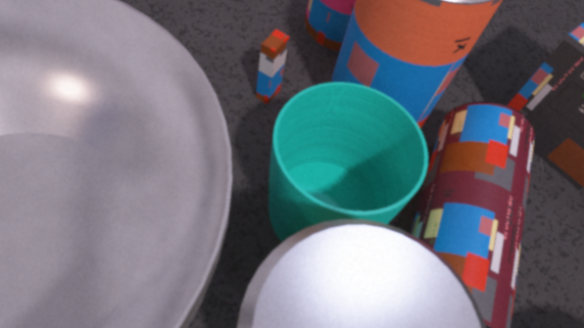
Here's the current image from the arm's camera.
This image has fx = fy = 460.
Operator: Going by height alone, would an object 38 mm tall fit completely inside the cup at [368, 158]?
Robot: yes
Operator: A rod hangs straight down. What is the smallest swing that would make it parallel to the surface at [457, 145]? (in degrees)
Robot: 41°
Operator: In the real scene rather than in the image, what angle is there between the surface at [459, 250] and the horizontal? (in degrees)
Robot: 22°
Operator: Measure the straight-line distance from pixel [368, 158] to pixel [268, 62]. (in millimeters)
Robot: 81 mm
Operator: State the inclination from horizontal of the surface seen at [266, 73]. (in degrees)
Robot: 90°
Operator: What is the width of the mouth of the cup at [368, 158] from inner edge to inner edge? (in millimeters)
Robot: 67 mm
